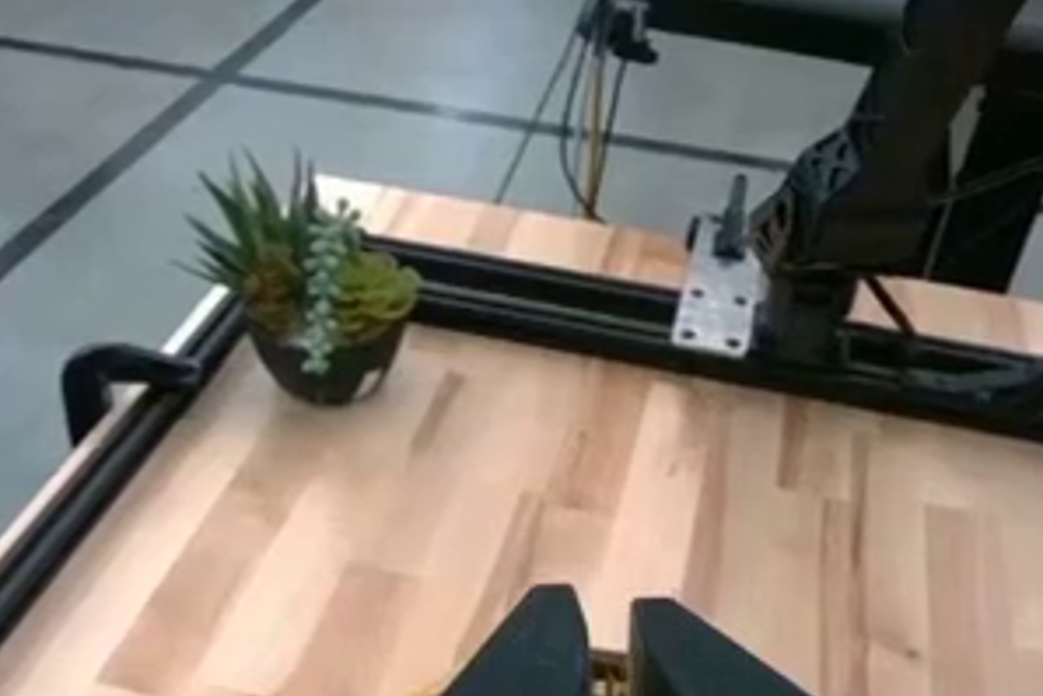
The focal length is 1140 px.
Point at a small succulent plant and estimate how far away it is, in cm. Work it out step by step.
Pixel: (323, 288)
Opposite edges: (209, 176), (370, 337)
Size in the image = sqrt((370 - 209)**2 + (337 - 176)**2) = 228 px
Real size ~ 13.8 cm
Depth = focal length * real size / size in the image = 1140 * 13.8 / 228 = 69.0 cm
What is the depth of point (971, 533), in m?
0.656
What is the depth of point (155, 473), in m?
0.651
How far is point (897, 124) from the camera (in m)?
0.585
